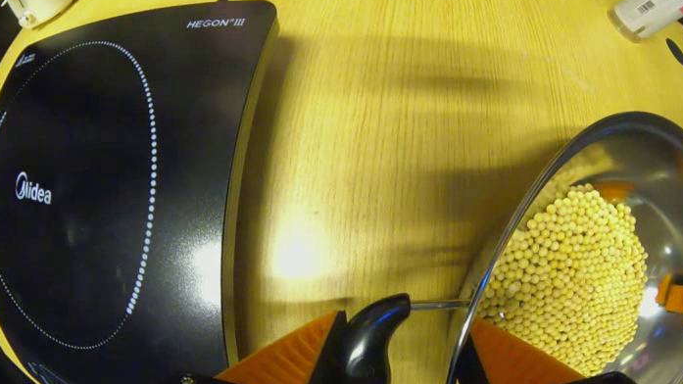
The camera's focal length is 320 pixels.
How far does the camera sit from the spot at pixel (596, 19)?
around 19.0cm
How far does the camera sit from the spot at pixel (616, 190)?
around 15.9cm
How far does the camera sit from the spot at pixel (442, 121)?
around 17.3cm
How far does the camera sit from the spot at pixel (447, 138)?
around 17.2cm
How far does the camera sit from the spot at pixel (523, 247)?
around 16.1cm
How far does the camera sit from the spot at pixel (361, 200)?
around 16.8cm
